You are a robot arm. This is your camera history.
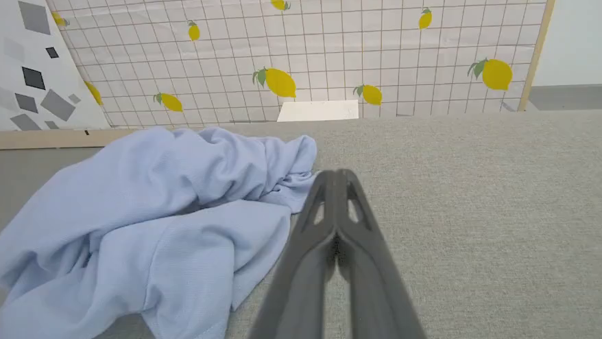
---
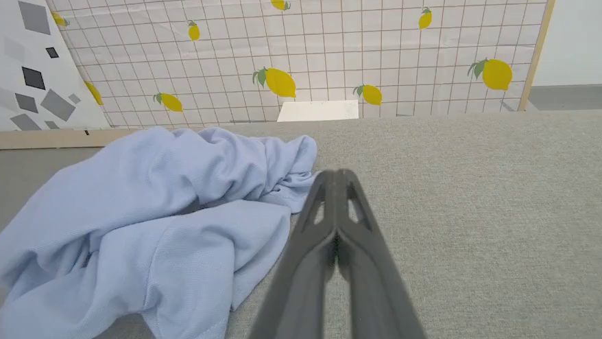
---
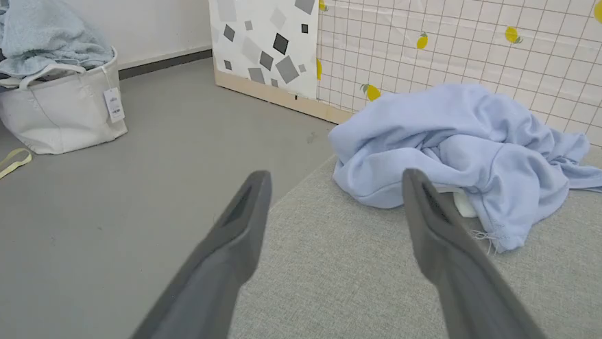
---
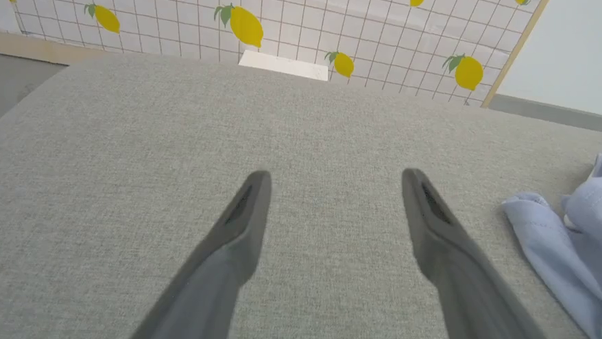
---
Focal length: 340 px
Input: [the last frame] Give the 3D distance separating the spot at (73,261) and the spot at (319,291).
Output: Measured point to point, the spot at (73,261) and the spot at (319,291) are 4.9 in apart.
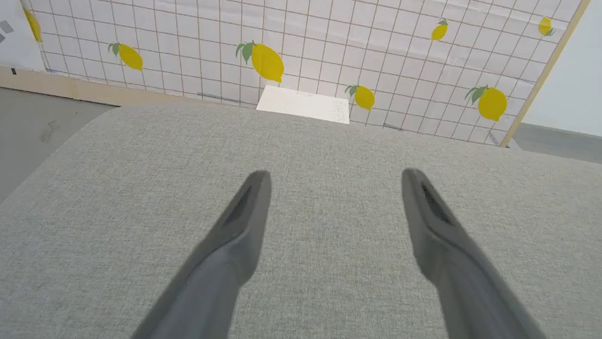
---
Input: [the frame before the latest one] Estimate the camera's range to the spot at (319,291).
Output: The camera sees the spot at (319,291) at a depth of 7.0 in.
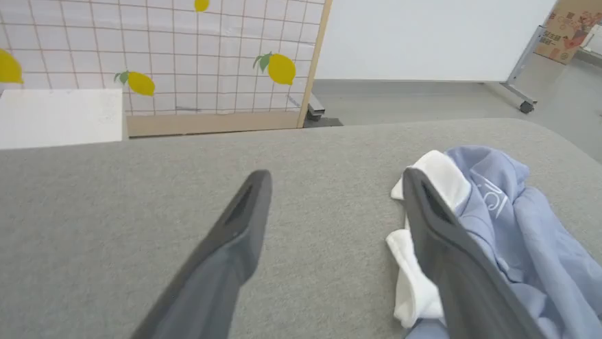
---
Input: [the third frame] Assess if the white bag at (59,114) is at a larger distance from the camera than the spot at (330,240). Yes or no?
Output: Yes
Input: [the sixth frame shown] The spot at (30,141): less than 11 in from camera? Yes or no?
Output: No
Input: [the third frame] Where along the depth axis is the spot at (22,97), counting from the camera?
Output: The picture puts the spot at (22,97) at a depth of 37.1 in.
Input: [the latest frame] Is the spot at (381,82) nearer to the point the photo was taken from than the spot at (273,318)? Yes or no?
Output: No
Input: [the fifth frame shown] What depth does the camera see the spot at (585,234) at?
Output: The spot at (585,234) lies at roughly 10.0 in from the camera.
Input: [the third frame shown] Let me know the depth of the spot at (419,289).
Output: The spot at (419,289) is at a depth of 9.7 in.
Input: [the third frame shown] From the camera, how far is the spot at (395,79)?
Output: The camera's distance to the spot at (395,79) comes out to 39.9 in.
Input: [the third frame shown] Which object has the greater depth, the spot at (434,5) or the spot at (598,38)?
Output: Between the spot at (434,5) and the spot at (598,38), the more distant from the lens is the spot at (434,5).
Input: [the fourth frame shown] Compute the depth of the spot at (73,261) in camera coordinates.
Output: The range from the camera to the spot at (73,261) is 6.9 in.
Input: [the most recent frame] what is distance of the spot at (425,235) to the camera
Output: The z-distance from the camera to the spot at (425,235) is 3.4 in.
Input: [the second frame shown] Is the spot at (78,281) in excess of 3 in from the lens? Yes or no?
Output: Yes
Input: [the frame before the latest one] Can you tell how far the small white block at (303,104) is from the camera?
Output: The z-distance from the camera to the small white block at (303,104) is 30.4 in.
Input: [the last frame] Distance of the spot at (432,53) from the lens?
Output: From the lens, the spot at (432,53) is about 47.3 in away.
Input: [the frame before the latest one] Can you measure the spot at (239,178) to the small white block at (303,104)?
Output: The segment joining the spot at (239,178) and the small white block at (303,104) has a length of 21.1 in.
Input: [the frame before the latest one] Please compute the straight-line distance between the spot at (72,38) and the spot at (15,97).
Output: Measured point to point, the spot at (72,38) and the spot at (15,97) are 9.6 in apart.
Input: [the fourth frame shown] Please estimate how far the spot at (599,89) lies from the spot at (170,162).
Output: Taking depth into account, the spot at (599,89) and the spot at (170,162) are 51.4 in apart.
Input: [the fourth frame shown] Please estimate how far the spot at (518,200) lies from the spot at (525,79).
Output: A straight line from the spot at (518,200) to the spot at (525,79) would be 38.3 in long.
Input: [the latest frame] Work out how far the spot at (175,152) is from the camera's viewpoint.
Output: In camera coordinates, the spot at (175,152) has a depth of 13.1 in.
